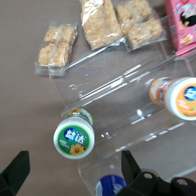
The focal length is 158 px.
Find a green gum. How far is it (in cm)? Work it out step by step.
Location: (73, 142)
Edge pixels: (53, 137), (93, 132)
Apparent size = √((93 − 53)² + (137 − 132)²) = 40 px
True size ≈ 5.4 cm
Depth = focal length × true size / apparent size = 158 × 5.4 / 40 = 21.3 cm
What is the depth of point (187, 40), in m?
0.284
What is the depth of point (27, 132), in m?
0.395
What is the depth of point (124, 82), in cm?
36.3
